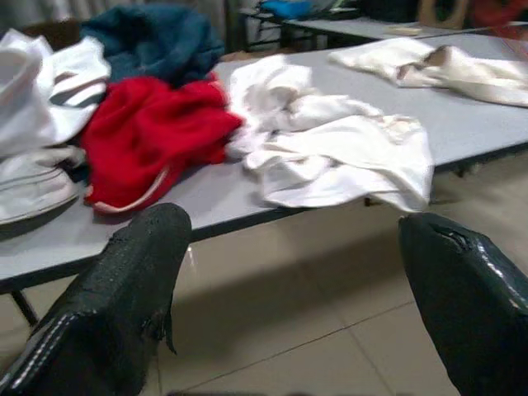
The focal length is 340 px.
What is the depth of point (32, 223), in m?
0.325
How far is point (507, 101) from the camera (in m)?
0.568
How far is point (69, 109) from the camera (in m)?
0.381
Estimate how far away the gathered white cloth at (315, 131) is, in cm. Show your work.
Physical size ~ 24.5 cm
Opposite edges: (239, 129), (426, 136)
Apparent size = sqrt((426 - 239)**2 + (136 - 129)**2) = 187 px
Distance from the camera = focal length * physical size / apparent size = 340 * 24.5 / 187 = 44.5 cm
